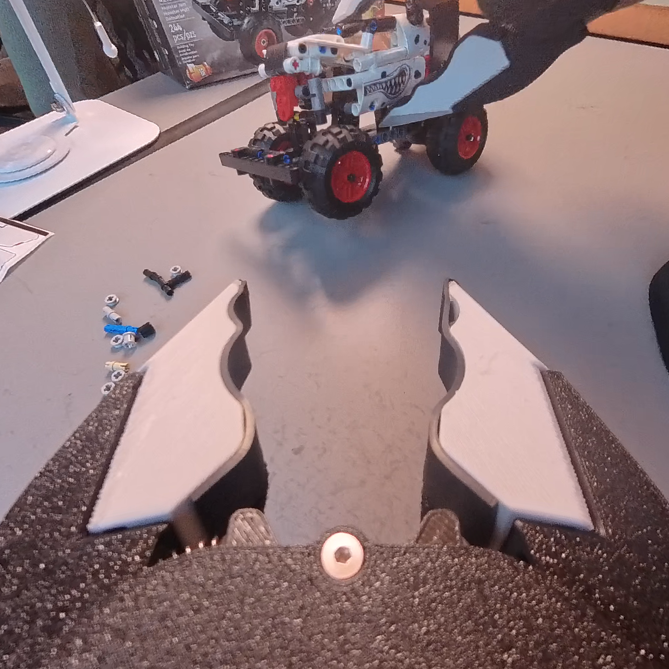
Q: Say the depth of the spot at (x=341, y=13). (Unit: centimeters) Digits only.
A: 21.7
Q: Depth estimate for the spot at (x=399, y=332), please. (Unit: centimeters) Digits only.
A: 21.9
Q: Is the separation between the spot at (x=154, y=485) and the camera under 10 centimeters?
A: yes
Q: depth of the spot at (x=91, y=326)
(Unit: centimeters) Digits only.
A: 25.0
Q: Need depth of the spot at (x=421, y=418) from the camera. (Unit: centimeters) Digits only.
A: 18.9
Q: Between the spot at (x=191, y=77) and the spot at (x=399, y=332), how far is it in centimeters? Digits only.
A: 42.5
Q: How far does the spot at (x=450, y=578) lie from the point of view of this shot in centimeters? Digits only.
A: 5.0
Q: The spot at (x=191, y=77) is how far from the camera in centimeters? Digits only.
A: 43.5
